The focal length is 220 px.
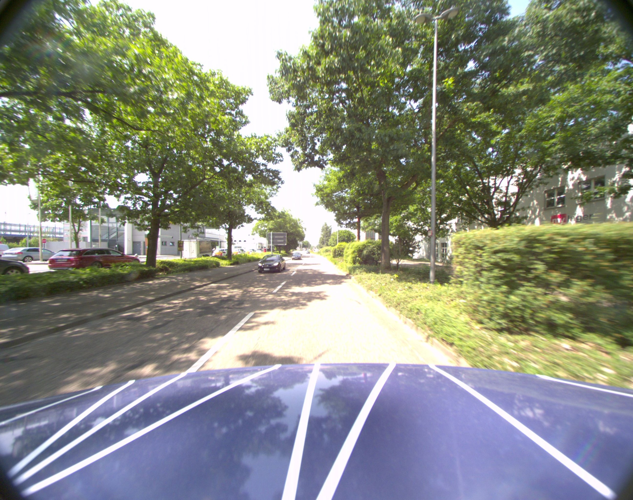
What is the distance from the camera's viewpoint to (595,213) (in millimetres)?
19672

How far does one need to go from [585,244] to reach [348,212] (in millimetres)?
24258

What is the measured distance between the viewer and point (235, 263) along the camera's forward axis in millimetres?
22944

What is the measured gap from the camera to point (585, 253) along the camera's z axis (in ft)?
8.04

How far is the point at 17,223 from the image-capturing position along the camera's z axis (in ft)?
160

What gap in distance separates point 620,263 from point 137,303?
1035 centimetres

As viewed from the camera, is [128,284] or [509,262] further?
[128,284]

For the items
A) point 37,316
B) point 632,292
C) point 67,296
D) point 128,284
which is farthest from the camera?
point 128,284

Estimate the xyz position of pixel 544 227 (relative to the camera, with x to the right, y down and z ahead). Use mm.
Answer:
(24520, -2673, 24016)

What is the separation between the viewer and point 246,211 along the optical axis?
74.2ft

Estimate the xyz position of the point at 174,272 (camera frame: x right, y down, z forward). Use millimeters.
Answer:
(-9465, 1348, 14735)

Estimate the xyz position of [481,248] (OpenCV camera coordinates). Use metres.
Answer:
(2.30, -0.05, 3.13)

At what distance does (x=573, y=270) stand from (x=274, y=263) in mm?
15171

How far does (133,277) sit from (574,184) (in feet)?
117

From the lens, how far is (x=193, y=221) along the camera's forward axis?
1658 cm

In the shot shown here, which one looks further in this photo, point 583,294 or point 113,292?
point 113,292

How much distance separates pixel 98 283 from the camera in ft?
28.0

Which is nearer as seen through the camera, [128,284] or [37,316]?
[37,316]

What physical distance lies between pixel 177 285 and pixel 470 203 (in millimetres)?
25468

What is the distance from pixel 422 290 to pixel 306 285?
209 inches

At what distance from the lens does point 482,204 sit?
75.6ft

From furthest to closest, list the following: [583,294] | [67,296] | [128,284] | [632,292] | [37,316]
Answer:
[128,284], [67,296], [37,316], [583,294], [632,292]

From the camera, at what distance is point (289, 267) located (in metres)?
22.6
